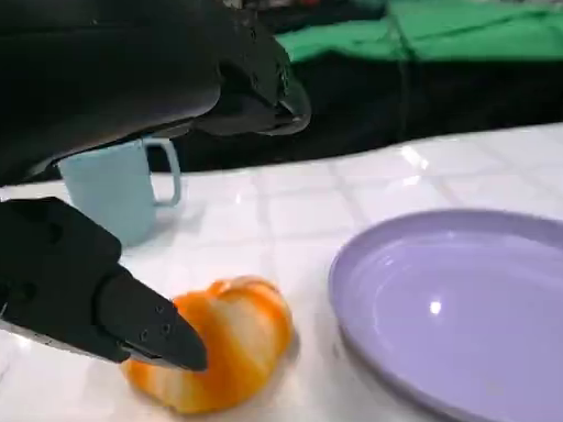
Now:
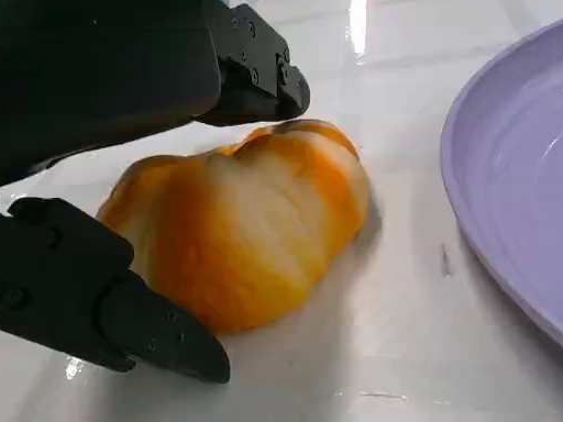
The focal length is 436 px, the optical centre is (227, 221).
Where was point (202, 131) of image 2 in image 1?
[167, 278]
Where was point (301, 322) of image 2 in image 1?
[263, 392]
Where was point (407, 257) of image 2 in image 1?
[316, 351]
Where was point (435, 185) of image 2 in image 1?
[325, 311]
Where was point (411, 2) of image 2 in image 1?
[294, 197]
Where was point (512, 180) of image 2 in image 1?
[364, 307]
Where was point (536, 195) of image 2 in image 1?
[376, 314]
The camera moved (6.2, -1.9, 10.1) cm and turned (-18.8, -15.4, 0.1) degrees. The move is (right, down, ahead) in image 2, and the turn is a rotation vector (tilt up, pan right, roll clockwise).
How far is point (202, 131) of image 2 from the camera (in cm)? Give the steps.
In image 1: (167, 278)
Lens distortion: small
Without the rotation = (167, 278) rotated by (18.8, 15.4, -0.1) degrees = (286, 133)
Parallax in x = 286 − 202 = 84 px
Pixels from centre = 286 − 227 = 59 px
Depth = (focal length × move right − pixels from centre × move ahead) / parallax = (436 × 6.2 − 59 × 10.1) / 84 = (2703.2 − 595.9) / 84 = 2107.3 / 84 = 25.1 cm
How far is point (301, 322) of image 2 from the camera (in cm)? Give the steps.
In image 1: (263, 392)
Lens distortion: small
Without the rotation = (263, 392) rotated by (18.8, 15.4, -0.1) degrees = (381, 245)
Parallax in x = 381 − 301 = 80 px
Pixels from centre = 381 − 227 = 154 px
Depth = (focal length × move right − pixels from centre × move ahead) / parallax = (436 × 6.2 − 154 × 10.1) / 80 = (2703.2 − 1555.4) / 80 = 1147.8 / 80 = 14.3 cm
